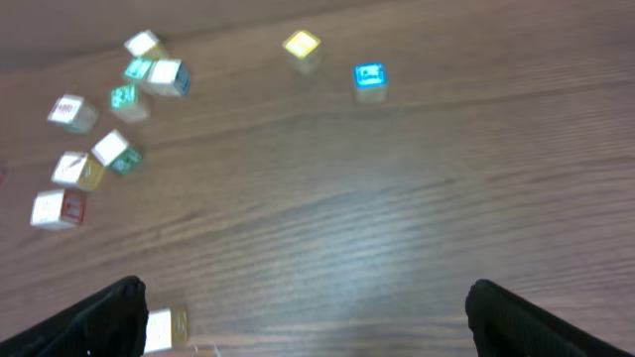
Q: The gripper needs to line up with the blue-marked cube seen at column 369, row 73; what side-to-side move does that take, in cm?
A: Estimate: 5.6 centimetres right.
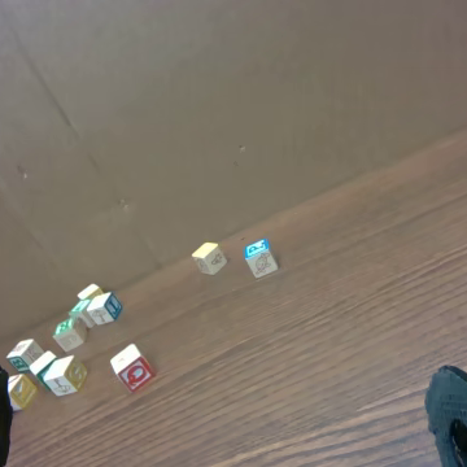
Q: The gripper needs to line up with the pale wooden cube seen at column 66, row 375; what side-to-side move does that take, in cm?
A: Estimate: 18.2 centimetres left.
